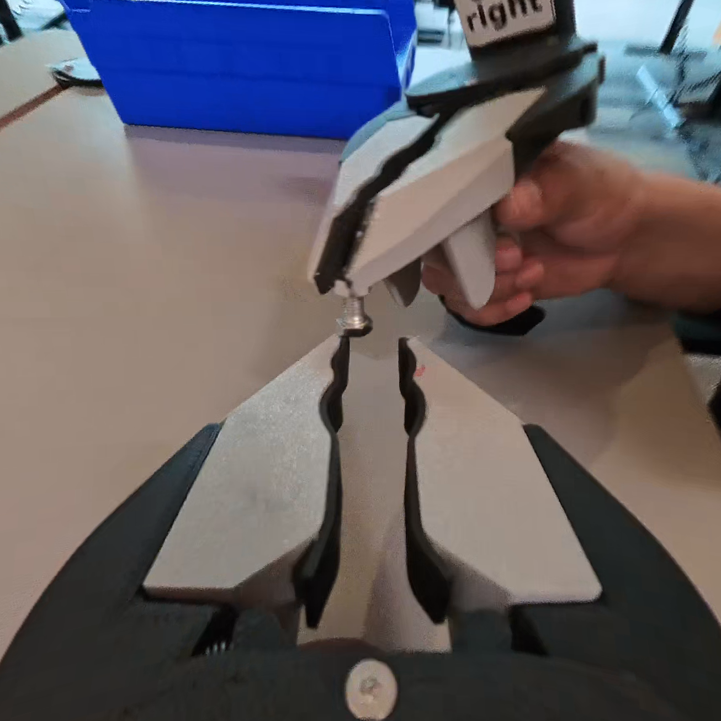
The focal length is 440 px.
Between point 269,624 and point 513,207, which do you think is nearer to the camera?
point 269,624

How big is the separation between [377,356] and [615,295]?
0.577 feet

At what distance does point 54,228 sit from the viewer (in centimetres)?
34.3

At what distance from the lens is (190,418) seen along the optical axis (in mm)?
224

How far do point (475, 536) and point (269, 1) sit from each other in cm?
65.2

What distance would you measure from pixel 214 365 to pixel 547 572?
0.707 feet

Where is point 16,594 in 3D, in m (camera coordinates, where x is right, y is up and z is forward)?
(-0.130, -0.089, 0.169)

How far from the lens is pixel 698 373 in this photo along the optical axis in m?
1.217

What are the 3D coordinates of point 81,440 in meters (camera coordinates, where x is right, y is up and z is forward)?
(-0.133, -0.039, 0.216)

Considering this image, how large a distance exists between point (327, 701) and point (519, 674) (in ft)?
0.072

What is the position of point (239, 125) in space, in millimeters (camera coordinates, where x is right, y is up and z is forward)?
(-117, 228, 453)

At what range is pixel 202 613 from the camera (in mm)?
60

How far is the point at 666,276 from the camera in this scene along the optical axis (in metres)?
0.267

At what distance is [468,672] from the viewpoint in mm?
49

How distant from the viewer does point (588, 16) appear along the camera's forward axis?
388.3 cm

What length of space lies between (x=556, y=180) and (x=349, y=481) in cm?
14.9

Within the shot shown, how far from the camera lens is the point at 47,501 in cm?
19.5

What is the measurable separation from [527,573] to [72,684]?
61 mm

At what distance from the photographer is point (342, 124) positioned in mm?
434
